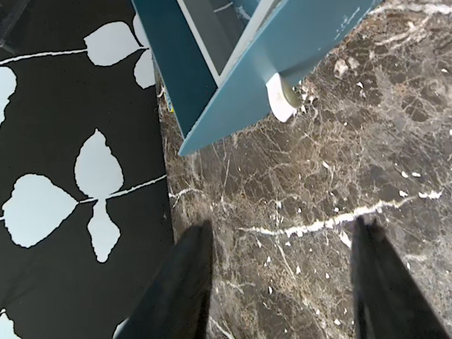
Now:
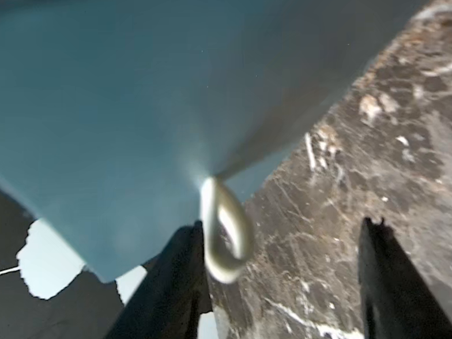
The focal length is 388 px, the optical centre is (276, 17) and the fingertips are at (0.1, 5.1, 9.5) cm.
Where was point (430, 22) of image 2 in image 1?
[381, 15]
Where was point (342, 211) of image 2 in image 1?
[314, 139]
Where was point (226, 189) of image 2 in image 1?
[288, 78]
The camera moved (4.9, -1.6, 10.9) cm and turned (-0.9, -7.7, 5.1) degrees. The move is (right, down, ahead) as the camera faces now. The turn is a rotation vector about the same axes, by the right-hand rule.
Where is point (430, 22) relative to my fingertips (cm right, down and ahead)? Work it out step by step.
Match in image 1: (381, 15)
Lens distortion: small
Corrected for the turn = (381, 15) rotated by (0.9, 7.7, -5.1) degrees = (439, -4)
Disparity in y = -4 - 22 = -26 px
Pixels from centre = -4 - 17 = -21 px
Depth = (focal length · move down - pixels from centre · move ahead) / disparity = (388 · (-1.6) - (-21) · 10.9) / (-26) = (-620.8 - (-228.9)) / (-26) = -391.9 / (-26) = 15.1 cm
Right of the camera = (x - centre x) · depth / focal length = (430 - 276) · 15.1 / 388 = 6.0 cm
Down from the camera = (y - centre y) · depth / focal length = (22 - 17) · 15.1 / 388 = 0.2 cm
From the fingertips = (right, down, depth) - fingertips = (6.0, 0.2, 15.1) - (0.1, 5.1, 9.5) = (5.9, -4.9, 5.6) cm
Would closing now pinch that exact spot? no
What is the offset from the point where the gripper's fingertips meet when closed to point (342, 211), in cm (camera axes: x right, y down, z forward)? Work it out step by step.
Match in image 1: (314, 139)
Lens distortion: small
Corrected for the turn = (314, 139) rotated by (0.9, 7.7, -5.1) degrees = (378, 129)
Disparity in y = 129 - 211 = -82 px
Pixels from centre = 129 - 17 = 112 px
Depth = (focal length · move down - pixels from centre · move ahead) / disparity = (388 · (-1.6) - 112 · 10.9) / (-82) = (-620.8 - 1220.8) / (-82) = -1841.6 / (-82) = 22.5 cm
Right of the camera ≈ 3.8 cm
Down from the camera ≈ 10.4 cm
From the fingertips = (right, down, depth) - fingertips = (3.8, 10.4, 22.5) - (0.1, 5.1, 9.5) = (3.7, 5.3, 13.0) cm
Would closing now pinch that exact spot? no
